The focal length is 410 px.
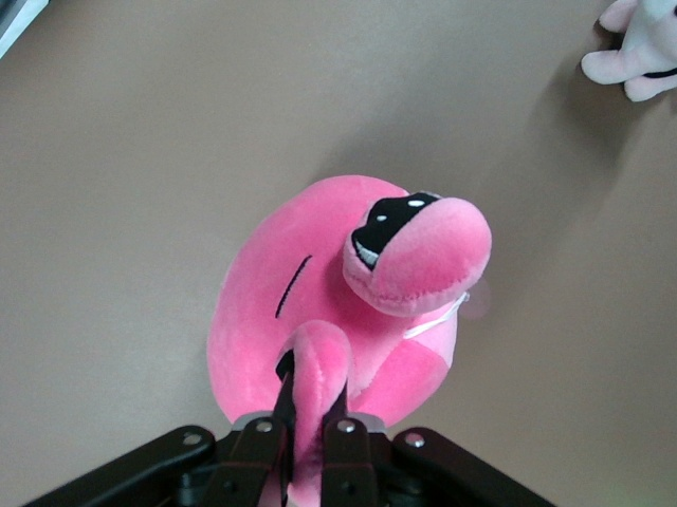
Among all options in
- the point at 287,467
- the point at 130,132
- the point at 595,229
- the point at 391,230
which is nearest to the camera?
the point at 287,467

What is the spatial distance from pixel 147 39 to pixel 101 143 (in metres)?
0.113

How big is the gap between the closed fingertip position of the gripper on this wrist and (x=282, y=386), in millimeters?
26

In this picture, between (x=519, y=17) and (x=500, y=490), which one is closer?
(x=500, y=490)

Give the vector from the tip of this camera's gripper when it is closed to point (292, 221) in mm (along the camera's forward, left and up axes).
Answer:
(57, 16, 82)

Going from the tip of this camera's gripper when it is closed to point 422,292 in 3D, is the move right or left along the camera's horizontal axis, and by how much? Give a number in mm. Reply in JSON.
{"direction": "right", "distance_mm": 40}

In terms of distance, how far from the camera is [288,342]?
15.7cm

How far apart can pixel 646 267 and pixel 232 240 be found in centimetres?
49.4

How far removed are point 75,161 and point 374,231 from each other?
14.84 inches

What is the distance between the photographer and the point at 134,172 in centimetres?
41.1

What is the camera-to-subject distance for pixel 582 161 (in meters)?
0.477

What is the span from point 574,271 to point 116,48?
0.554m

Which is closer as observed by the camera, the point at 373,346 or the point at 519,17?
the point at 373,346

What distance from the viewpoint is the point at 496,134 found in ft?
1.510

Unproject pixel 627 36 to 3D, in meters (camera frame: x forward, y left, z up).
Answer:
(0.425, -0.299, 0.232)

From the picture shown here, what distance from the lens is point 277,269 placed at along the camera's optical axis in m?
0.207

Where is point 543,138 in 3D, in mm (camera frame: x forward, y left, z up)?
(468, -232, 137)

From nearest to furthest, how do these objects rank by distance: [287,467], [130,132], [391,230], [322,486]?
[322,486]
[287,467]
[391,230]
[130,132]

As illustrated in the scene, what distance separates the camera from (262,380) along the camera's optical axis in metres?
0.185

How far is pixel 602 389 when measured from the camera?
50.0 cm

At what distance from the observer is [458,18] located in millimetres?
446

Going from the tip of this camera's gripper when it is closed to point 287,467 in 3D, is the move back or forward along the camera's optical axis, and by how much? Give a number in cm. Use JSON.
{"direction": "back", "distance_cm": 4.3}

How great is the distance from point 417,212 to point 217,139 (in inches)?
12.63

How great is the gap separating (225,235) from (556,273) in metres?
0.381

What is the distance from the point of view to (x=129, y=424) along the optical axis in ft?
1.397

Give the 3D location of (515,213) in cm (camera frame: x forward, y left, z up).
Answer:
(47.0, -20.1, 5.1)

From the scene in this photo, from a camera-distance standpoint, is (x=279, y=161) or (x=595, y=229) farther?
(x=595, y=229)
